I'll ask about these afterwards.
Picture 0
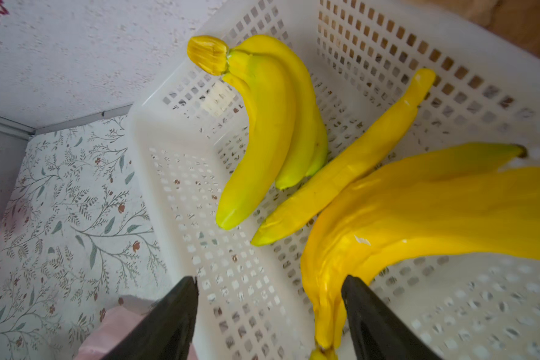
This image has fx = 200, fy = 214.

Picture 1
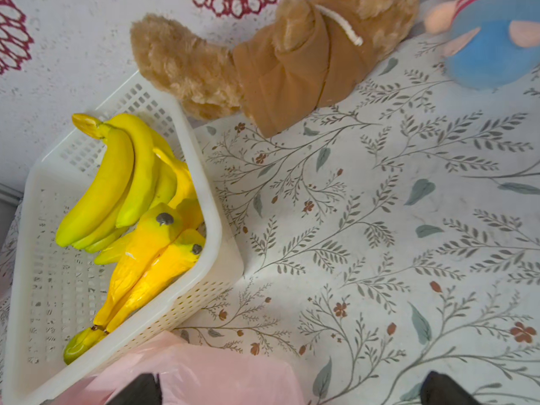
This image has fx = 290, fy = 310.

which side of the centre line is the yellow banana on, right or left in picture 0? right
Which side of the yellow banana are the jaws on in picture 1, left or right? right
